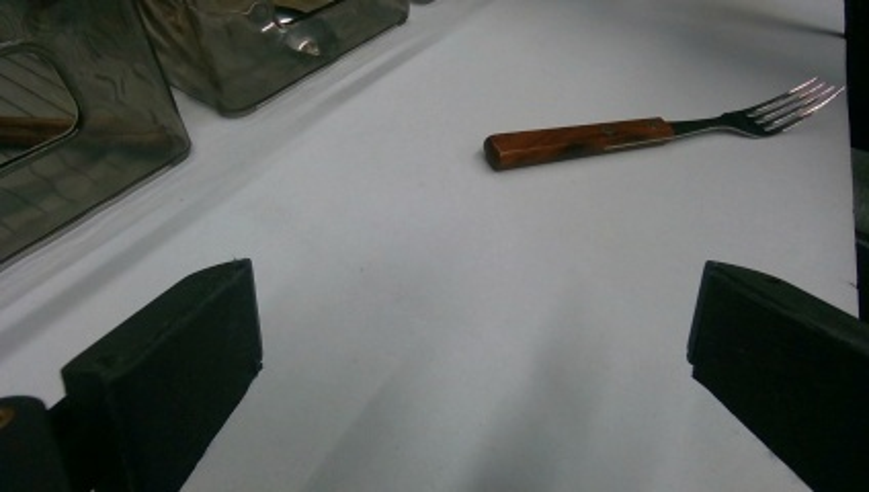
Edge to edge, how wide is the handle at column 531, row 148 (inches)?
I'd estimate 0.6 in.
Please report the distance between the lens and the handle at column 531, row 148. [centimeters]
Its depth is about 20.1 cm.
